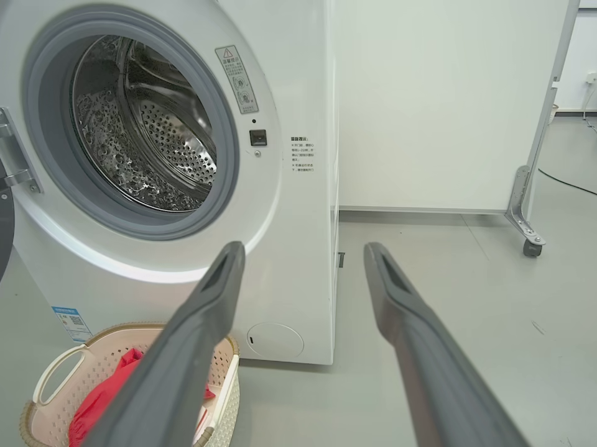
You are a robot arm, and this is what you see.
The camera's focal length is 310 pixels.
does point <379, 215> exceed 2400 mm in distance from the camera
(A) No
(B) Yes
A
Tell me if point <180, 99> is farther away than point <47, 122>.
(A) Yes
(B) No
A
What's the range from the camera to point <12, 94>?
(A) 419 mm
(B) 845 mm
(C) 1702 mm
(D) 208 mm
A
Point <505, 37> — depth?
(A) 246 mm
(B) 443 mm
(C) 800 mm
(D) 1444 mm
C
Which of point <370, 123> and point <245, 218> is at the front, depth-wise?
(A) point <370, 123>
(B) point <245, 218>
B
